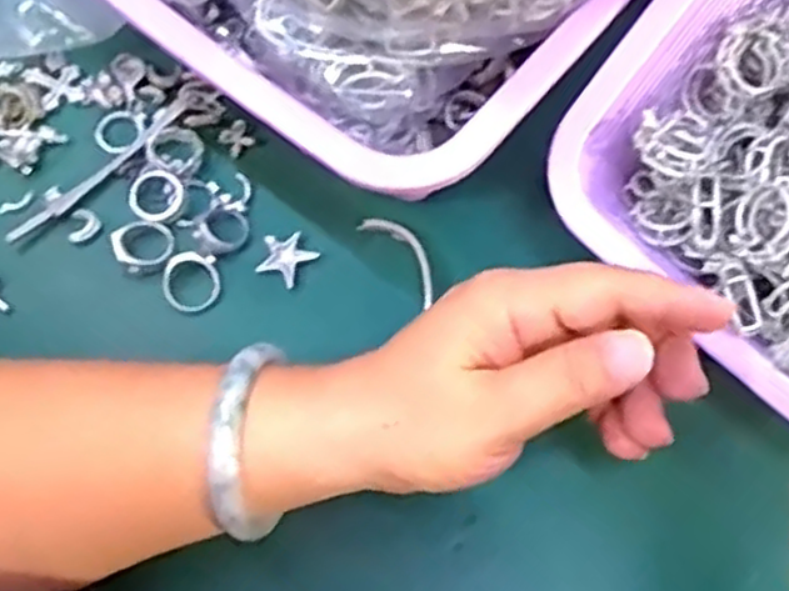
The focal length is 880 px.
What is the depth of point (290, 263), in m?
0.380
